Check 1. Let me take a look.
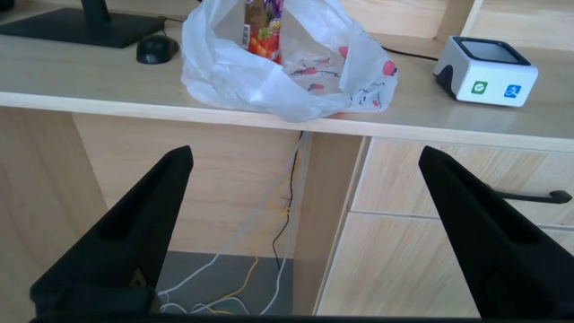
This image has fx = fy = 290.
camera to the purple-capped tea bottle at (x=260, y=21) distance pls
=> 16.0 in.
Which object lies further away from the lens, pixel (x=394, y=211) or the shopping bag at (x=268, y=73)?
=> Pixel (x=394, y=211).
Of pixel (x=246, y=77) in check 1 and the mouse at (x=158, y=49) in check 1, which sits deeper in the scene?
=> The mouse at (x=158, y=49) in check 1.
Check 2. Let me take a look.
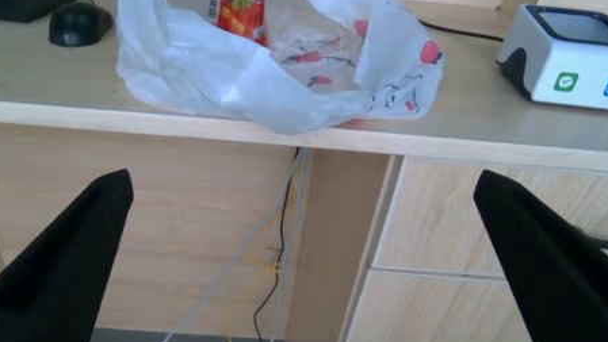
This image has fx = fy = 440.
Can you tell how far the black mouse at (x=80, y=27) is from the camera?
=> 18.0 in.
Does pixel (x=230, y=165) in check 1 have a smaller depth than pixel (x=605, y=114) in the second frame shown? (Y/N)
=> N.
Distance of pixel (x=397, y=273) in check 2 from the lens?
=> 17.8 in.
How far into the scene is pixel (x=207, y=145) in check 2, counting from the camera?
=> 35.6 in.
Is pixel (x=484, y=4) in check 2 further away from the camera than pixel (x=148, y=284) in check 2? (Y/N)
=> N.
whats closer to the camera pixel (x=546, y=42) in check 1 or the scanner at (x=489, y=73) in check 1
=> The scanner at (x=489, y=73) in check 1.
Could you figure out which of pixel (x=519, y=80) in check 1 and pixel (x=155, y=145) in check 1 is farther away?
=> Pixel (x=155, y=145) in check 1.
